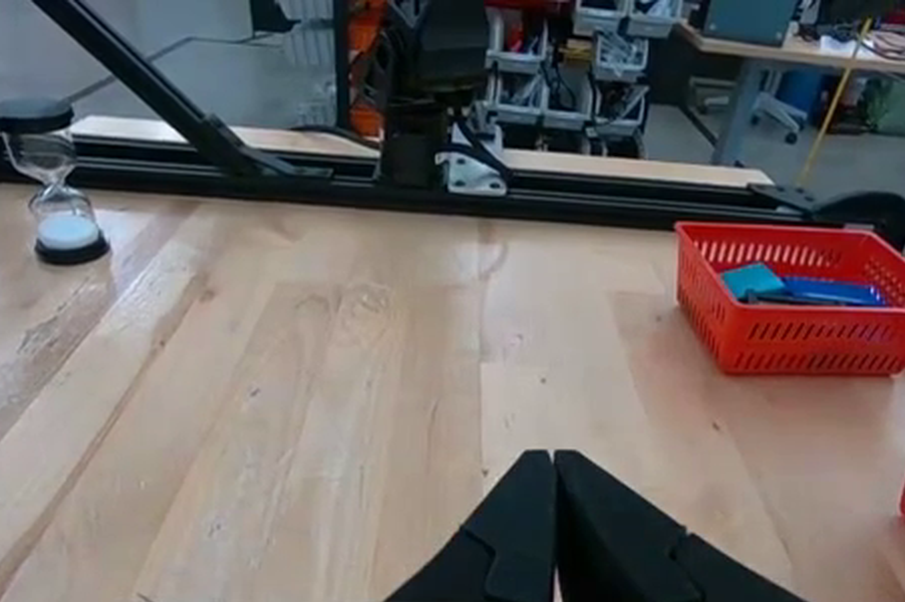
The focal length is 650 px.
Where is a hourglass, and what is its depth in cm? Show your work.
Location: (31, 121)
Edges: (27, 102), (69, 263)
Size in the image = √((69 − 27)² + (263 − 102)²) = 166 px
Real size ≈ 10.4 cm
Depth = focal length × real size ÷ size in the image = 650 × 10.4 ÷ 166 = 40.7 cm
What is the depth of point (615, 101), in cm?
203.4
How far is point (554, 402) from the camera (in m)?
0.371
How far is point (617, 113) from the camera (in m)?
2.038
